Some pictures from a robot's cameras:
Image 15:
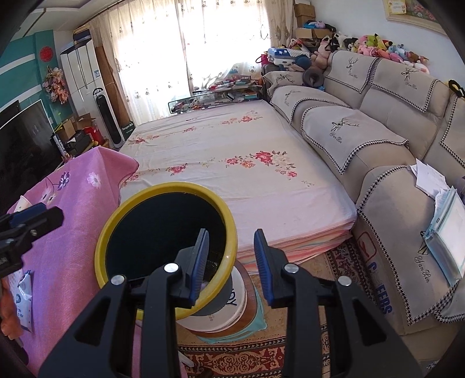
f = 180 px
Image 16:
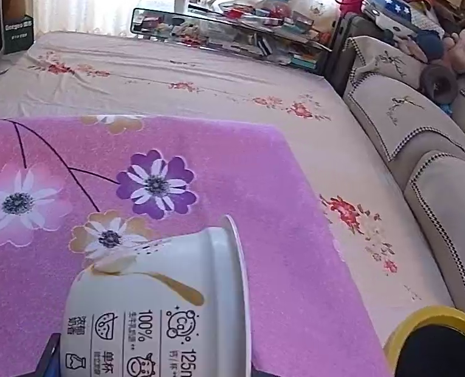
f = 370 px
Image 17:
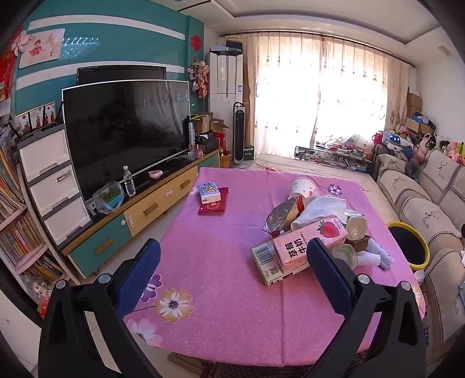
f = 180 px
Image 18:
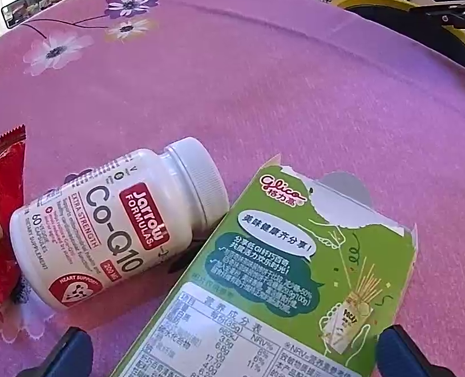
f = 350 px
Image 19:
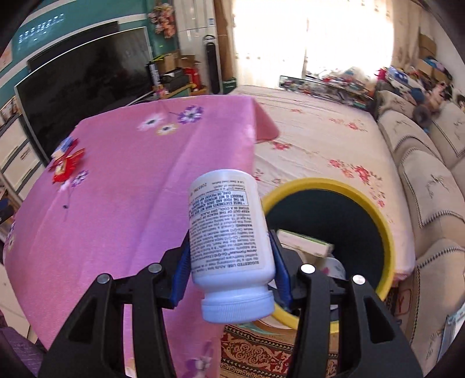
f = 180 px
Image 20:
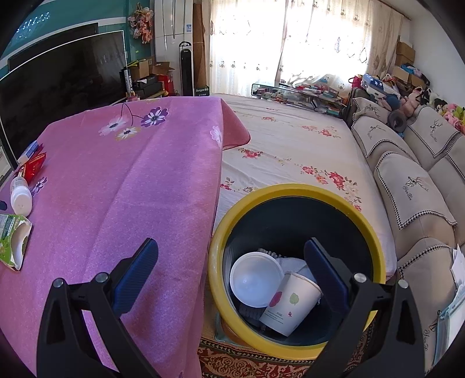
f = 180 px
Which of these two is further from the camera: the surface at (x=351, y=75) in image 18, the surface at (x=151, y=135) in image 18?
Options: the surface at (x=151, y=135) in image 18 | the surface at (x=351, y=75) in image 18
the surface at (x=351, y=75) in image 18
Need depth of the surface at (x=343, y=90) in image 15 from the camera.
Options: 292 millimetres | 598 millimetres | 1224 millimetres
1224 millimetres
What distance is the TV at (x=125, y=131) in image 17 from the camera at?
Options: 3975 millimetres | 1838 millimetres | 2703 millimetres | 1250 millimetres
1250 millimetres
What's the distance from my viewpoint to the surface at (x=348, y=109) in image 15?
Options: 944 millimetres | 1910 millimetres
944 millimetres
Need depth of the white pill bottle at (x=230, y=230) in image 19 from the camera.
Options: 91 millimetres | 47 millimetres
91 millimetres
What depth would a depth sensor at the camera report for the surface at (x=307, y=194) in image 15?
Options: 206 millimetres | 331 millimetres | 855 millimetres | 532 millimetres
855 millimetres
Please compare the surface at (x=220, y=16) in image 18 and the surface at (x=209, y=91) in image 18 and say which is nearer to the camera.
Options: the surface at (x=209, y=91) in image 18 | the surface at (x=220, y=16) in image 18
the surface at (x=209, y=91) in image 18
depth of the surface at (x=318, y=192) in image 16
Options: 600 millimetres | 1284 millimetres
1284 millimetres
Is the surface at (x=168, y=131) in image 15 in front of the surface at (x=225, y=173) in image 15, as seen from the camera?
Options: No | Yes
No
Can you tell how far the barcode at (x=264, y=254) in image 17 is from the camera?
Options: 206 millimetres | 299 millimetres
299 millimetres
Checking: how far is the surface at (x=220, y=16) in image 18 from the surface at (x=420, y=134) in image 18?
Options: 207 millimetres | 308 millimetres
207 millimetres
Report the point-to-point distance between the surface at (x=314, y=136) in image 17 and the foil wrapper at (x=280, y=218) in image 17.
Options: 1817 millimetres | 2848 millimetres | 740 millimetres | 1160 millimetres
2848 millimetres
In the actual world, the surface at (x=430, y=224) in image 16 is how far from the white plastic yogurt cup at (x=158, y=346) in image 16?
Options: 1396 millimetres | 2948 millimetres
1396 millimetres
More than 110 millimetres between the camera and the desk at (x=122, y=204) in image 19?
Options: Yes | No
Yes
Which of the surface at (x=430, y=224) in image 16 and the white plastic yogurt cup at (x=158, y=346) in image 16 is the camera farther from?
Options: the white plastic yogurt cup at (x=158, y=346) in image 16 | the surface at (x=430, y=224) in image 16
the surface at (x=430, y=224) in image 16
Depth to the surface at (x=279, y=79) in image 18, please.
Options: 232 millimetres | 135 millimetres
232 millimetres
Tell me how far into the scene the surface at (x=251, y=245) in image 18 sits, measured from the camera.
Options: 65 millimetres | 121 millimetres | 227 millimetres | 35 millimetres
121 millimetres
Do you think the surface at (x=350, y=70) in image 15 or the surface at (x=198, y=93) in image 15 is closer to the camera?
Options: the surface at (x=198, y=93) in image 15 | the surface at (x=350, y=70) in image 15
the surface at (x=350, y=70) in image 15
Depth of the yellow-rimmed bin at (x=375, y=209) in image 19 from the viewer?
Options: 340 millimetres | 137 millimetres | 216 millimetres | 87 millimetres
216 millimetres
